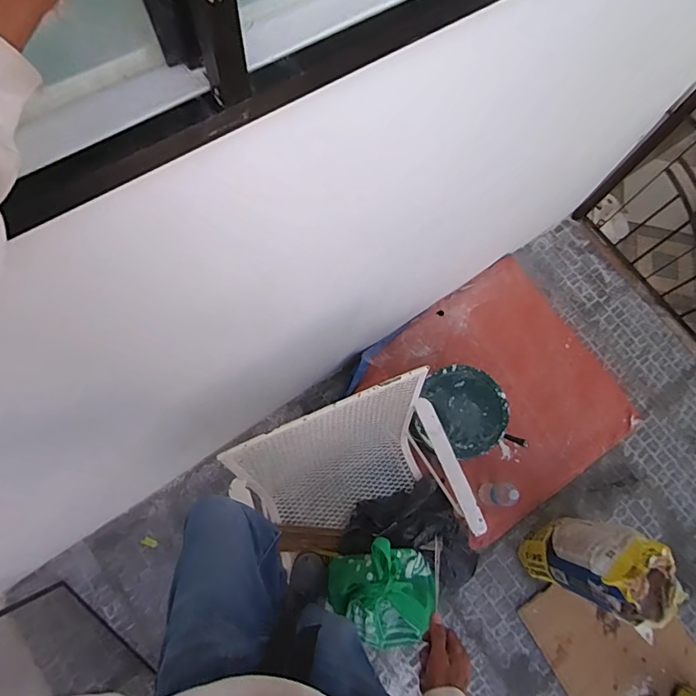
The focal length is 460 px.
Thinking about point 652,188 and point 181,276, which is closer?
point 181,276

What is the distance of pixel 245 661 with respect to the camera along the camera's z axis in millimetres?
585

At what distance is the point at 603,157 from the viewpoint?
1588 millimetres

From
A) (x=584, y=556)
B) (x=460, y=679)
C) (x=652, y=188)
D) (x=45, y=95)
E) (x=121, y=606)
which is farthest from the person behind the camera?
(x=652, y=188)

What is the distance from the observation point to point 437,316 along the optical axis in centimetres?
185.8

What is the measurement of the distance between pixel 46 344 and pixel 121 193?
482 mm

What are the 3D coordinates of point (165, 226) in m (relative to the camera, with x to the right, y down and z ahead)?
(-0.578, -0.383, 1.458)

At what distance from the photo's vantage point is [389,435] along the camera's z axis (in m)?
1.36

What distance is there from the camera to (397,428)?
135.7 cm

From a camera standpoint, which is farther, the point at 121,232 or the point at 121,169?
the point at 121,232

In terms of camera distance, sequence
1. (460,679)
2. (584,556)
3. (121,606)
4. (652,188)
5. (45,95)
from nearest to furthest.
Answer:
(45,95)
(460,679)
(584,556)
(121,606)
(652,188)

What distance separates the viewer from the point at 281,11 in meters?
0.42

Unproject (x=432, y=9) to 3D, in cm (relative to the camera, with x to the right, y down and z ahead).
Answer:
(8.3, -33.5, 45.4)

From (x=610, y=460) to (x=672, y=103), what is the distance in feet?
4.14

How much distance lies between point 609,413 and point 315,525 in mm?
1259

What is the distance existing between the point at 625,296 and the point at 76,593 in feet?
7.88

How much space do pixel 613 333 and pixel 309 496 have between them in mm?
1469

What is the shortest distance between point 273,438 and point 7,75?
927 mm

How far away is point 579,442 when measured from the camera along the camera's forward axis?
1.78m

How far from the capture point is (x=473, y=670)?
1564 mm

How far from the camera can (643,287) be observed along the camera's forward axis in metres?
1.98

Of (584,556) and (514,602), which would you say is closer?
(584,556)

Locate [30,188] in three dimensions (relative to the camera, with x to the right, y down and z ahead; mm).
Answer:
(-245, -123, 358)
